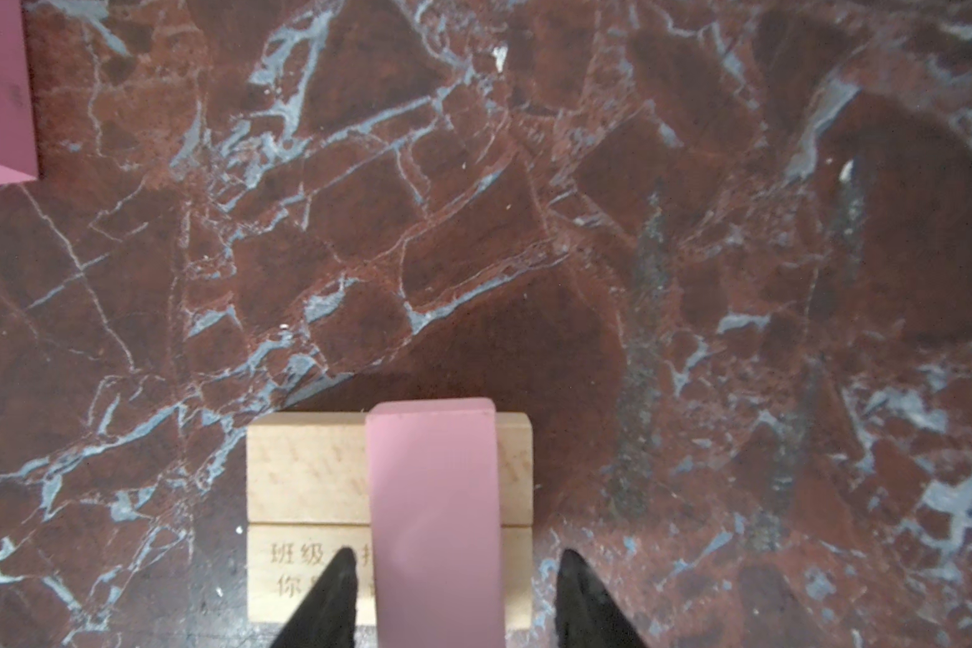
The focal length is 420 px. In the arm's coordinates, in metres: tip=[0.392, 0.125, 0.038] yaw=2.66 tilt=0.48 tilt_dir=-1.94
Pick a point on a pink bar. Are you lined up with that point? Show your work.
Pink bar: at (432, 440)
Spot straight below the gripper: (448, 567)
Error right in the image ~ -0.004 m
Error up in the image ~ 0.026 m
Image right, in the arm's axes = (cos(yaw), sin(yaw)) = (cos(2.66), sin(2.66)) = (-0.886, 0.463)
Image up, in the arm's axes = (-sin(yaw), cos(yaw)) = (-0.463, -0.886)
Move = error right * image right + error up * image up = -0.004 * (-0.886, 0.463) + 0.026 * (-0.463, -0.886) = (-0.008, -0.025) m
Goal = tip + move = (0.392, 0.125) + (-0.008, -0.025) = (0.384, 0.100) m
Distance to move = sqrt((-0.008)**2 + (-0.025)**2) = 0.026 m
Lined up (within 0.02 m)? 0.026 >= 0.02, so no
